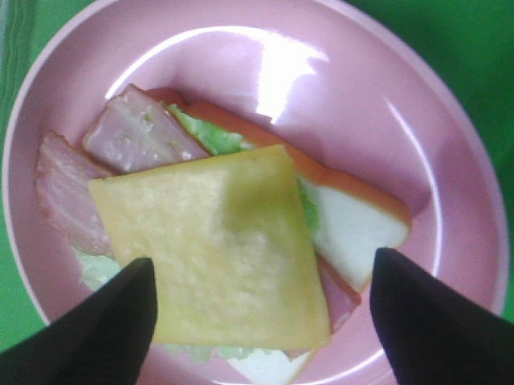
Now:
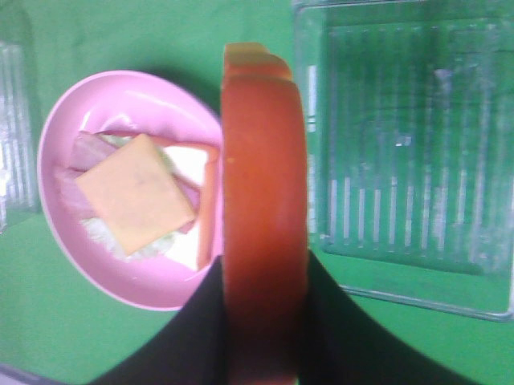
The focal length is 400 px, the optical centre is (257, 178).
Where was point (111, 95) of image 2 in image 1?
[215, 23]
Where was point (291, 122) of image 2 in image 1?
moved
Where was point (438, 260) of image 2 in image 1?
out of view
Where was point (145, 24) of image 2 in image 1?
out of view
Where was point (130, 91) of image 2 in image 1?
[264, 31]
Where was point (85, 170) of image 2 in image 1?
[116, 170]
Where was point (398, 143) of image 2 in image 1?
out of view
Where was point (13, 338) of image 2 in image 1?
out of view
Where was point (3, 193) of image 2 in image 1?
out of view
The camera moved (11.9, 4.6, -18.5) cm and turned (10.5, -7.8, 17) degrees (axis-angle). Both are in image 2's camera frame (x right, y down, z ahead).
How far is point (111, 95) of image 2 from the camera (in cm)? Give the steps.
Match in image 1: (215, 23)
Lens distortion: small
Corrected for the turn = (215, 23) rotated by (-10.5, 7.8, -17) degrees = (239, 113)
Shift in x = 239 − 111 = 128 px
Pixels from centre = 239 − 257 = -18 px
Depth = (focal length × move right − pixels from centre × move ahead) ÷ shift = (400 × 11.9 − (-18) × (-18.5)) ÷ 128 = (4760 − 333) ÷ 128 = 4427 ÷ 128 = 34.6 cm
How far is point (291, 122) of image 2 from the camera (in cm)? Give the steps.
Match in image 1: it moved, so can't triangulate
Depth ≈ 8.3 cm
